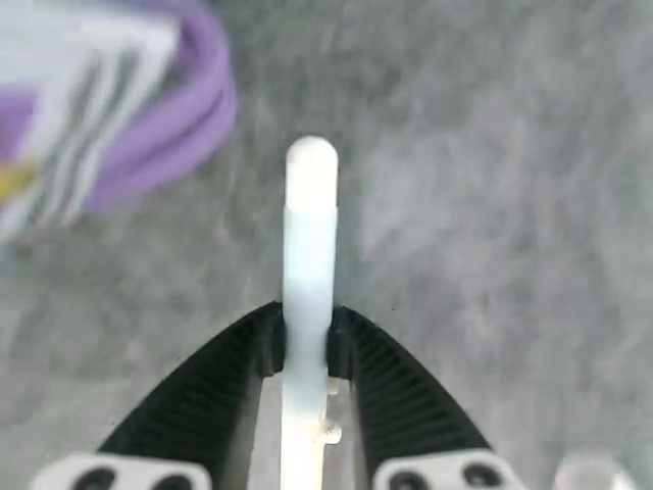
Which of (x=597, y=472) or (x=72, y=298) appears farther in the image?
(x=597, y=472)

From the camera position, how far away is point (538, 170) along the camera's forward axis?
4.37 inches

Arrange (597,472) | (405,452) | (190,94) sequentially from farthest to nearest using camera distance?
(597,472)
(190,94)
(405,452)

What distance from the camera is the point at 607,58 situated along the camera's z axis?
10.1cm

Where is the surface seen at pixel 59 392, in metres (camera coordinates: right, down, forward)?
(-0.083, 0.044, 0.139)

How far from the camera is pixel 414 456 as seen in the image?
0.081 metres

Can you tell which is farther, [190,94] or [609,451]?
[609,451]

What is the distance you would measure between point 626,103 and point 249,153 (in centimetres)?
8.7

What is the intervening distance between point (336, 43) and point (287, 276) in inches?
2.19

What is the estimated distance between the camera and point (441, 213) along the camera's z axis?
0.115 meters

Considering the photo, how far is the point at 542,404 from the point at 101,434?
138mm

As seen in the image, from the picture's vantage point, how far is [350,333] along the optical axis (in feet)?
0.383

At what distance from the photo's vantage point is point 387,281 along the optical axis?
123 mm

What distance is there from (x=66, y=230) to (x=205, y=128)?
46mm

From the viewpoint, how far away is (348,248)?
12.0cm

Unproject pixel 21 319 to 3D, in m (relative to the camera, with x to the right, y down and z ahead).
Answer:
(-0.087, 0.020, 0.128)

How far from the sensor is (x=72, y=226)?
117mm

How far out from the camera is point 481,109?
0.345ft

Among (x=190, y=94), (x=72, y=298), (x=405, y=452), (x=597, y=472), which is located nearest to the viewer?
(x=405, y=452)

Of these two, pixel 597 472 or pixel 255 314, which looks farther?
pixel 597 472

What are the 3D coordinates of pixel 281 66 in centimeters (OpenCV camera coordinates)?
(-1.2, -3.9, 10.2)

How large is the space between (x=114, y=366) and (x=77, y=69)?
0.268 feet

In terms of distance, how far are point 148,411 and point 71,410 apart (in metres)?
0.074
